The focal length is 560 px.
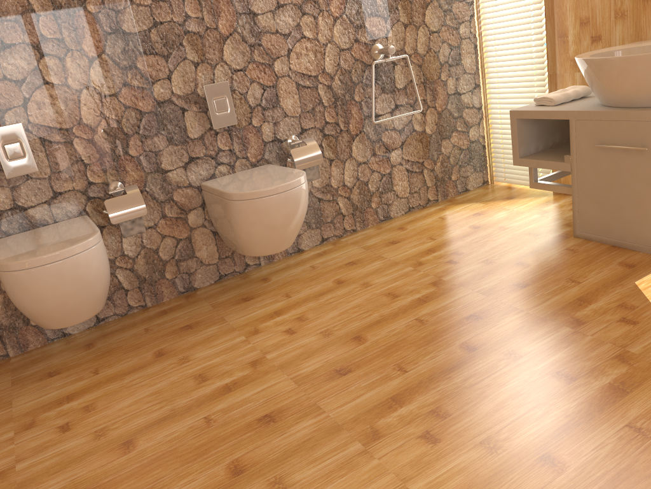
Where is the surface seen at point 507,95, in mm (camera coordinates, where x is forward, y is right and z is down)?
(3291, 1063, -870)

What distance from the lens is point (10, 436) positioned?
1.84 meters

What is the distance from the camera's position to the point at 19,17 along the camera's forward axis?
2.16 metres

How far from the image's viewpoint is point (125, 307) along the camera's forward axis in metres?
2.59

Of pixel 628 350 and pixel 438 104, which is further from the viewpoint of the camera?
pixel 438 104

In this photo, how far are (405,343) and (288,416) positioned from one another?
503 mm

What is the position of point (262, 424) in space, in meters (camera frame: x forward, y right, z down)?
(1.66, -0.19, 0.53)

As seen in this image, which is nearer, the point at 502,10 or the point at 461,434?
the point at 461,434

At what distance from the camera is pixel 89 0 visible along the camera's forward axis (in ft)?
7.44

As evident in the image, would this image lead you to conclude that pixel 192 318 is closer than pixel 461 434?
No

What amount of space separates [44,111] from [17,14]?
14.4 inches

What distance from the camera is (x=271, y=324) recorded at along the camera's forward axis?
7.46 ft

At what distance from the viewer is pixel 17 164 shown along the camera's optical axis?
2.25 meters

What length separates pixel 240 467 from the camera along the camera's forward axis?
1506 mm

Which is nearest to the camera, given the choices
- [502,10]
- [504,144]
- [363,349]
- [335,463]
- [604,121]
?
[335,463]

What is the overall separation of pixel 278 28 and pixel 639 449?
224cm

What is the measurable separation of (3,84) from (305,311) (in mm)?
1475

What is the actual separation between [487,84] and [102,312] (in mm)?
2507

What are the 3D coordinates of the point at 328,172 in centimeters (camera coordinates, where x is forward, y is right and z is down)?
(298, 2, -38)

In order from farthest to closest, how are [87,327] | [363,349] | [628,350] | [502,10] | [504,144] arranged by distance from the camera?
[504,144]
[502,10]
[87,327]
[363,349]
[628,350]

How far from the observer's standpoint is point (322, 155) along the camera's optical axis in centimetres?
294

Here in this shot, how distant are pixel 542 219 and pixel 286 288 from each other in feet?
4.38

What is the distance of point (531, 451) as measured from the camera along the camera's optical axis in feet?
4.50
